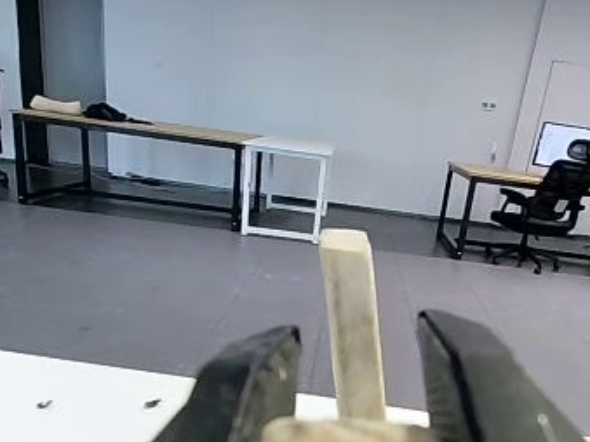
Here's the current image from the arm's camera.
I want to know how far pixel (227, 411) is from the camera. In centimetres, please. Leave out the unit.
6.7
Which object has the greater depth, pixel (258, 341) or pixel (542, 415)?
pixel (258, 341)
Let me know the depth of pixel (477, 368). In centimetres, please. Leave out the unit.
7.1
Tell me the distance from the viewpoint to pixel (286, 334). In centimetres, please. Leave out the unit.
9.0
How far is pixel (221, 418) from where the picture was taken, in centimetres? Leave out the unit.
6.6
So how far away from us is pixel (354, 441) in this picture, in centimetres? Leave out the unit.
7.2
